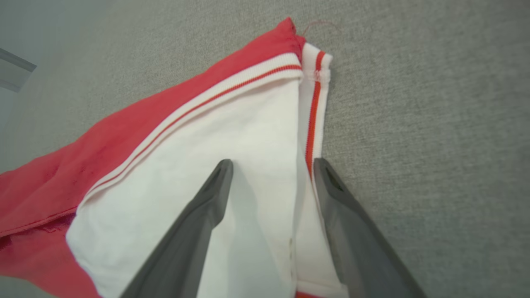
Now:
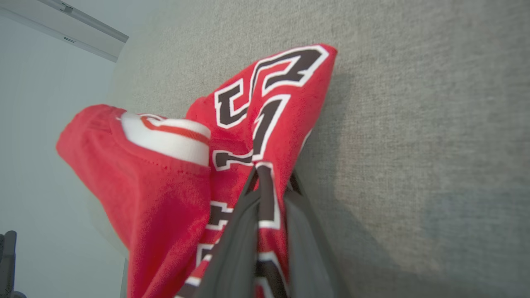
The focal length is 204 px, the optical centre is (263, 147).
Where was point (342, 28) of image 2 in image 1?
[176, 63]
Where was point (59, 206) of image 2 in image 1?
out of view
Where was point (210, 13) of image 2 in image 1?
[102, 48]
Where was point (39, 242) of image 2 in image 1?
out of view
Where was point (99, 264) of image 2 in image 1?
out of view
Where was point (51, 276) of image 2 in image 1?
out of view
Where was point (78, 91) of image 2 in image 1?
out of view
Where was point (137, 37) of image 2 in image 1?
[40, 67]
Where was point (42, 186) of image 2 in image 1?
out of view
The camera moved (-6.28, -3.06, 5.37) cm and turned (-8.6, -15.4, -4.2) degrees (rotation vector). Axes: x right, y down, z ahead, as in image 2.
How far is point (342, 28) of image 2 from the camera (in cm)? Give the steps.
In image 1: (176, 63)
Lens distortion: small
Without the rotation = (176, 63) rotated by (8.6, 15.4, 4.2) degrees = (239, 28)
Parallax in x = 239 - 342 = -103 px
Pixels from centre = 239 - 263 = -24 px
Depth = (focal length × move right - pixels from centre × move ahead) / parallax = (204 × (-6.28) - (-24) × 5.37) / (-103) = (-1281.12 - (-128.88)) / (-103) = -1152.24 / (-103) = 11.2 cm
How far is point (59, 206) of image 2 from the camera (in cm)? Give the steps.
In image 1: out of view, so can't triangulate
Depth by eye ≈ 71.1 cm
